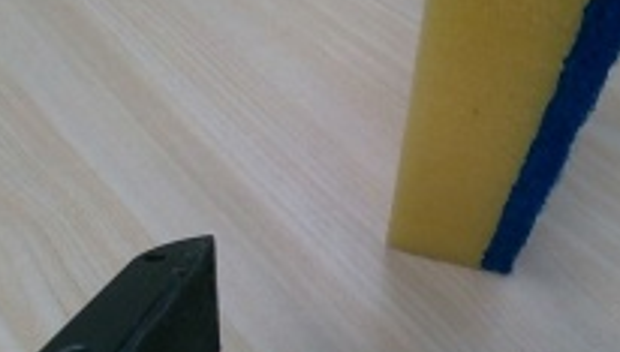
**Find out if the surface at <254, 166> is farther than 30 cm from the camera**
No

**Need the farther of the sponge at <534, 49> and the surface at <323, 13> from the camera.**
surface at <323, 13>

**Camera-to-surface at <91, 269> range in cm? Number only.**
17.1

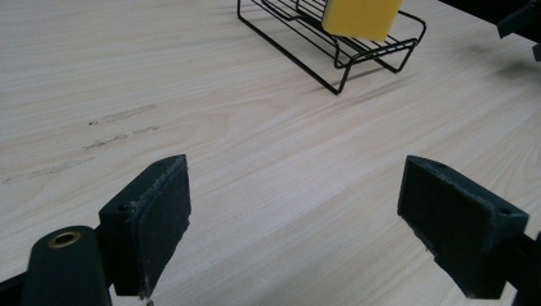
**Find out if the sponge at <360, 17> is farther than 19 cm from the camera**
Yes

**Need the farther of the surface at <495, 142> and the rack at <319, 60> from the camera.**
rack at <319, 60>

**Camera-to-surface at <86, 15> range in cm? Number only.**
32.4

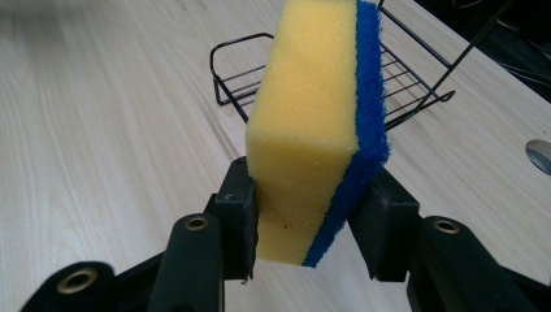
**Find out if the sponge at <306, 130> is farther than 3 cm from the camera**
Yes

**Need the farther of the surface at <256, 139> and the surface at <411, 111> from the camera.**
surface at <411, 111>

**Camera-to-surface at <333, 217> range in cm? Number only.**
8.4

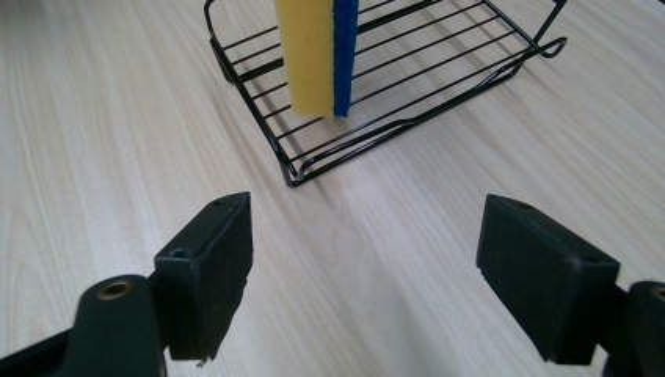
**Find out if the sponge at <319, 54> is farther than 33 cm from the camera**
No

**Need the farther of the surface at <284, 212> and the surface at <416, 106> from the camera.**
surface at <416, 106>

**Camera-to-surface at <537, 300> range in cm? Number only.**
7.5

